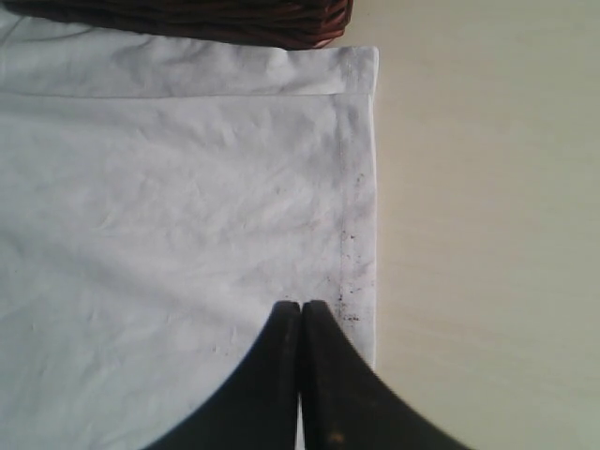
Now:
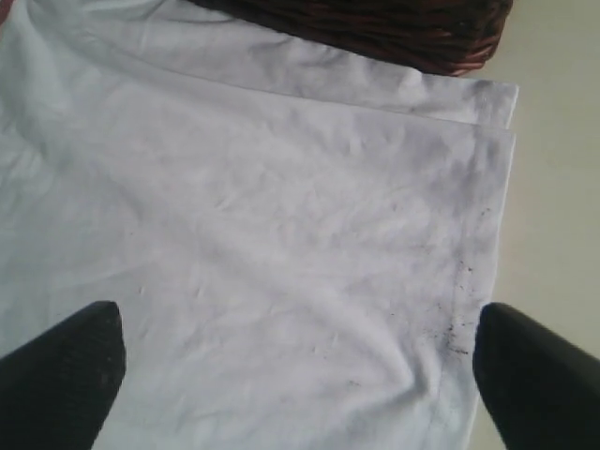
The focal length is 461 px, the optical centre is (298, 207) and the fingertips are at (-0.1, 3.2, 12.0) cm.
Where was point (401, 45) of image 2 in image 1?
[261, 26]
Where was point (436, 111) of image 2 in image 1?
[305, 86]
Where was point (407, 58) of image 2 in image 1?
[269, 38]
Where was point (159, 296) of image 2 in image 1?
[52, 330]
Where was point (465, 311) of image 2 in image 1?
[353, 279]
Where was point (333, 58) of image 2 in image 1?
[198, 50]
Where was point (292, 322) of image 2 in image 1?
[189, 327]
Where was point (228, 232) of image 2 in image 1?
[114, 249]
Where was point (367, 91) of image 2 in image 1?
[235, 78]
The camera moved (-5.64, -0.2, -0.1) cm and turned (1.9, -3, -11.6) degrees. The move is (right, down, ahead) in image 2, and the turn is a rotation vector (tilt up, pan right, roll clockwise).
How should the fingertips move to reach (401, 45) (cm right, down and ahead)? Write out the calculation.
Same point in image 1: (261, 26)
Lens distortion: small
Corrected for the turn = (261, 26) rotated by (-1.9, 3, 11.6) degrees = (320, 42)
Shift in x = 320 - 401 = -81 px
Pixels from centre = 320 - 298 = 22 px
Depth = (focal length * move right - pixels from centre * move ahead) / shift = (461 * (-5.64) - 22 * (-0.1)) / (-81) = (-2600.04 - (-2.2)) / (-81) = -2597.84 / (-81) = 32.1 cm
Right of the camera = (x - centre x) * depth / focal length = (401 - 298) * 32.1 / 461 = 7.2 cm
Down from the camera = (y - centre y) * depth / focal length = (45 - 207) * 32.1 / 461 = -11.3 cm
Offset = (right, down, depth) - fingertips = (7.2, -11.3, 32.1) - (-0.1, 3.2, 12.0) = (7.3, -14.5, 20.1) cm
Would the fingertips close on that exact spot? no
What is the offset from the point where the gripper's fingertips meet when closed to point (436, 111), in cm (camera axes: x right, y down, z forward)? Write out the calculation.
Same point in image 1: (305, 86)
Lens distortion: small
Corrected for the turn = (305, 86) rotated by (-1.9, 3, 11.6) degrees = (351, 108)
Shift in x = 351 - 436 = -85 px
Pixels from centre = 351 - 298 = 53 px
Depth = (focal length * move right - pixels from centre * move ahead) / shift = (461 * (-5.64) - 53 * (-0.1)) / (-85) = (-2600.04 - (-5.3)) / (-85) = -2594.74 / (-85) = 30.5 cm
Right of the camera = (x - centre x) * depth / focal length = (436 - 298) * 30.5 / 461 = 9.1 cm
Down from the camera = (y - centre y) * depth / focal length = (111 - 207) * 30.5 / 461 = -6.4 cm
Offset = (right, down, depth) - fingertips = (9.1, -6.4, 30.5) - (-0.1, 3.2, 12.0) = (9.2, -9.6, 18.5) cm
Would the fingertips close on that exact spot? no
